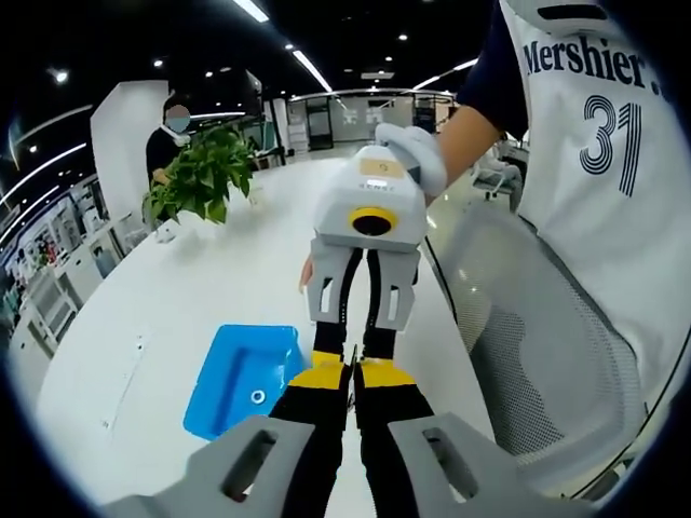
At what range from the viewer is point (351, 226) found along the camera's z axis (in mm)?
135

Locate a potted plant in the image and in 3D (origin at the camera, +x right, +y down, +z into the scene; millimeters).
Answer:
(200, 178), at (-390, -214, 479)

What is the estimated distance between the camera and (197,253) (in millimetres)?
588

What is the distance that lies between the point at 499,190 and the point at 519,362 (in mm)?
2325

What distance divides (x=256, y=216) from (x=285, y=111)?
20.849ft

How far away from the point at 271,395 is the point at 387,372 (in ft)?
0.729

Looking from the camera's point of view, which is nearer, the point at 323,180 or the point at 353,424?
the point at 353,424

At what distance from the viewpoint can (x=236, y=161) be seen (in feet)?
1.863

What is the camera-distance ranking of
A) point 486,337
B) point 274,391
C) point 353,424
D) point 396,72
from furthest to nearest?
point 396,72 > point 486,337 > point 274,391 > point 353,424

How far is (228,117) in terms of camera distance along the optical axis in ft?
14.717

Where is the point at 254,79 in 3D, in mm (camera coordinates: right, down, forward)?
(-733, -1406, 1238)

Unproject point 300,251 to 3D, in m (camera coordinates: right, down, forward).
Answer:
(-0.113, -0.020, 0.531)

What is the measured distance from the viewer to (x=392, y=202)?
119 millimetres

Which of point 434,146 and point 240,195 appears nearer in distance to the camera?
point 434,146

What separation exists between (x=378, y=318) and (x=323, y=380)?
7.7cm

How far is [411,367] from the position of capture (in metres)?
0.266

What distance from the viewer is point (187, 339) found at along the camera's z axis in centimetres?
32.0

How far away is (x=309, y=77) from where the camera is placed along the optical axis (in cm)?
411.6
